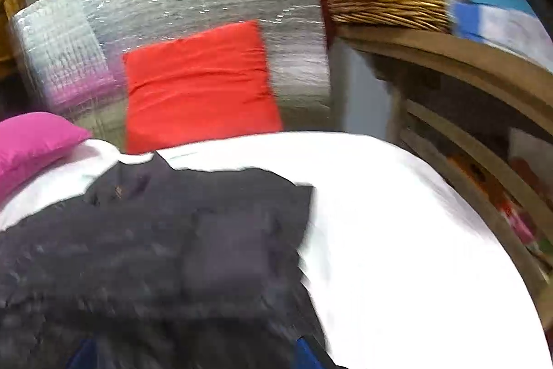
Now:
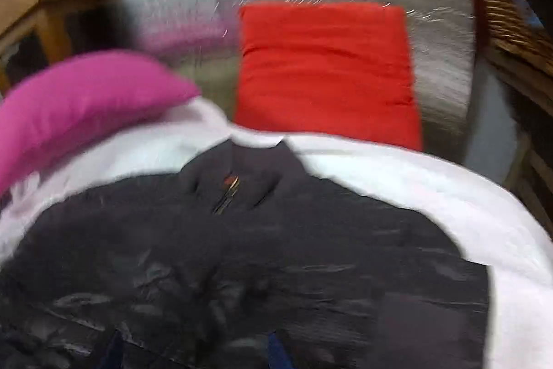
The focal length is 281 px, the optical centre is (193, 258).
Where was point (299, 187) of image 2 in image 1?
[163, 179]
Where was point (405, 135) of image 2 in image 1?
[264, 123]
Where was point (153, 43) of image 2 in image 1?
[59, 98]
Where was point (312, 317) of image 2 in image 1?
[167, 245]
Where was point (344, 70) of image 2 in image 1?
[207, 87]
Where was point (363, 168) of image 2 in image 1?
[222, 156]
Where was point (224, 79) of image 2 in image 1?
[121, 118]
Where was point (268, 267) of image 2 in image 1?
[138, 228]
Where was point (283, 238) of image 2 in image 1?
[149, 211]
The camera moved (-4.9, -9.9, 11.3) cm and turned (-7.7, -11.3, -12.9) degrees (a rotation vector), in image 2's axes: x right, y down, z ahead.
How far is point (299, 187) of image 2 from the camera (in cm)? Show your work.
Match in image 1: (163, 179)
Lens distortion: too large to triangulate
Estimated depth ≈ 29.4 cm
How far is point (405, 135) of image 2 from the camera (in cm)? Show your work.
Match in image 1: (264, 123)
Lens distortion: too large to triangulate
Estimated depth ≈ 38.4 cm
